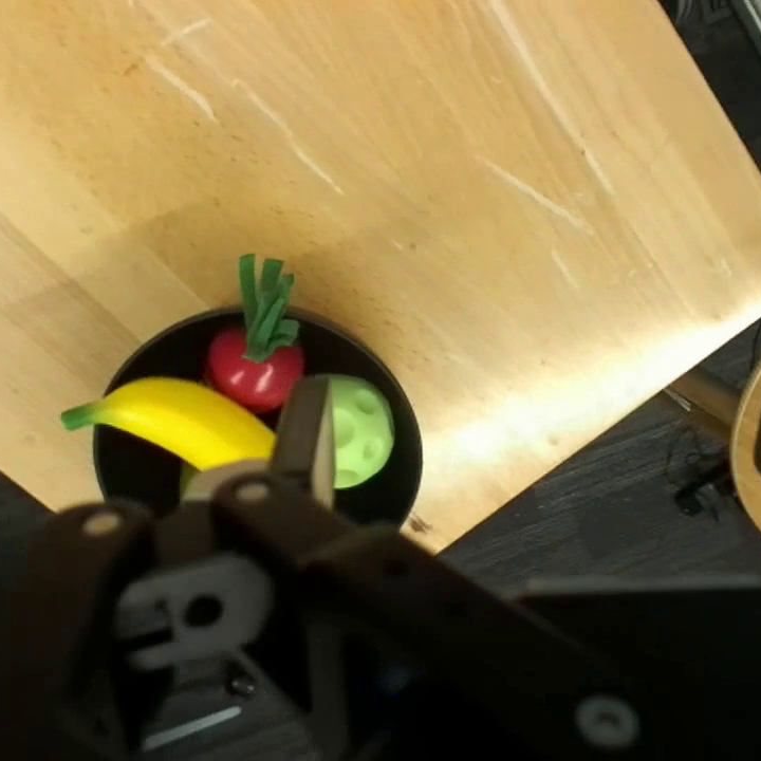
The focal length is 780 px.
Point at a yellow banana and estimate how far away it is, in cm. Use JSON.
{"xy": [167, 410], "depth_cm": 36.6}
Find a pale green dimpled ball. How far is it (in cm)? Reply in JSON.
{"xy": [360, 410], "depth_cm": 41.0}
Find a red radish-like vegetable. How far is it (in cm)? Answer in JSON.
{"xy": [252, 368], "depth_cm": 38.7}
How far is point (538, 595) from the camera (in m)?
0.093
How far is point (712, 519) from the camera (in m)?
1.596
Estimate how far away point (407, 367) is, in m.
0.467
